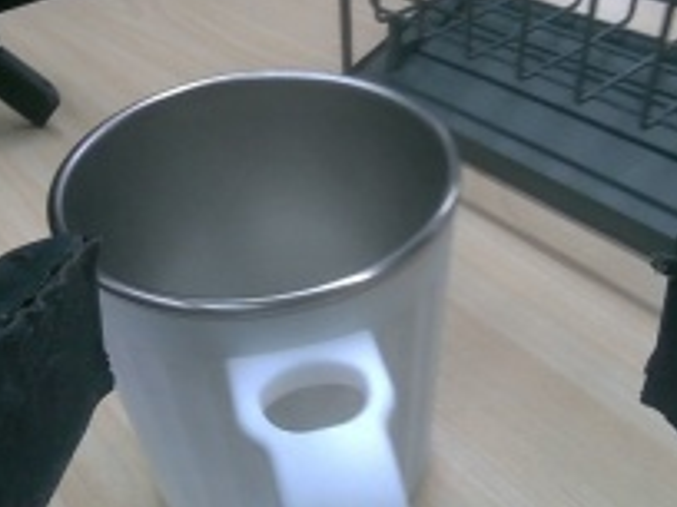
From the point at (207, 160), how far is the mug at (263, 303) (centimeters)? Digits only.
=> 8.1
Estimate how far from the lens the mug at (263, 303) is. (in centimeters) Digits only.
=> 12.1
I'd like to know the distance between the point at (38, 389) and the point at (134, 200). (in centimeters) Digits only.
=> 10.9
